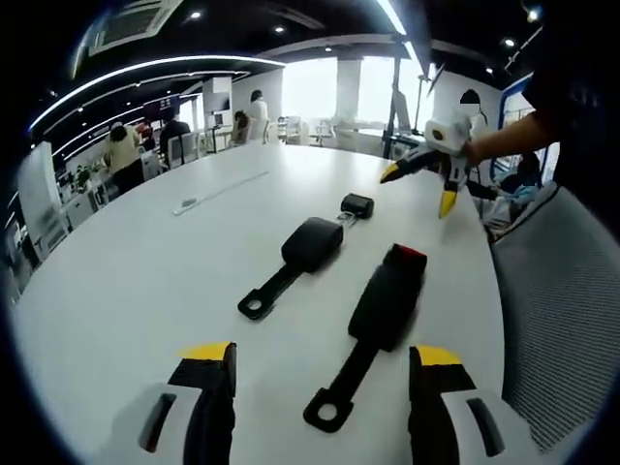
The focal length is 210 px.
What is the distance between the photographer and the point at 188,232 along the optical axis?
0.966 ft

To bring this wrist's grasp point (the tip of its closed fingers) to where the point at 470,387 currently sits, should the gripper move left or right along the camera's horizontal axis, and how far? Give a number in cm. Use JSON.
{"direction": "right", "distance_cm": 5.9}

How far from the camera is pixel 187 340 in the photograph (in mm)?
152

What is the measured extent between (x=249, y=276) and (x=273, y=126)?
10.525 feet

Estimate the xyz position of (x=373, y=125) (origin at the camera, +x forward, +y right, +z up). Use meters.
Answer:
(2.840, 0.865, 1.993)

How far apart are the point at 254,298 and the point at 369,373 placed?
0.128m

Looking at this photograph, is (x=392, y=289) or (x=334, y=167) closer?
(x=392, y=289)

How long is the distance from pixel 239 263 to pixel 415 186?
0.468m

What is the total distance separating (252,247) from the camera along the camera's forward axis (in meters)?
0.266

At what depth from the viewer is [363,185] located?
0.458m

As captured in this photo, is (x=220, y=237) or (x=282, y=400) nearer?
(x=282, y=400)

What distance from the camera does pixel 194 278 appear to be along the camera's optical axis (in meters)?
0.216

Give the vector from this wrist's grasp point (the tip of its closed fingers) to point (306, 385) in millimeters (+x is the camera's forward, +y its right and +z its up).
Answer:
(18, -14, -47)

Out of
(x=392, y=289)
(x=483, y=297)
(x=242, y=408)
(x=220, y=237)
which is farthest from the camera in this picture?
(x=220, y=237)

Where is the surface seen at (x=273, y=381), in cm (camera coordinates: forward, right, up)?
(13.4, -3.7, -10.5)

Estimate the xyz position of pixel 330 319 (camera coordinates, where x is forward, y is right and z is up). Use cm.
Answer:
(18.5, 1.0, -6.7)

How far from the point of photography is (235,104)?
3933mm

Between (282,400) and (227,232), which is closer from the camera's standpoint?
(282,400)

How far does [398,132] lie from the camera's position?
2.807 feet

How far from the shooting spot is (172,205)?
380 mm

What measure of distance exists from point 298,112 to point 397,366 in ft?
14.567

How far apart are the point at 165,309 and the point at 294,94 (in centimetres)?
451.7

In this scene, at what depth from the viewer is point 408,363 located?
0.477 ft

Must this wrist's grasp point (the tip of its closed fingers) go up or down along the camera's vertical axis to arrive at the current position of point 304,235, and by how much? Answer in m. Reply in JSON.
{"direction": "up", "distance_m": 0.073}

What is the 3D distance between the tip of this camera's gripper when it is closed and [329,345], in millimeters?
54

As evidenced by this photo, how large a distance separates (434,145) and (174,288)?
453mm

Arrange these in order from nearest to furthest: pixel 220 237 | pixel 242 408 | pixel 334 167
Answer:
pixel 242 408, pixel 220 237, pixel 334 167
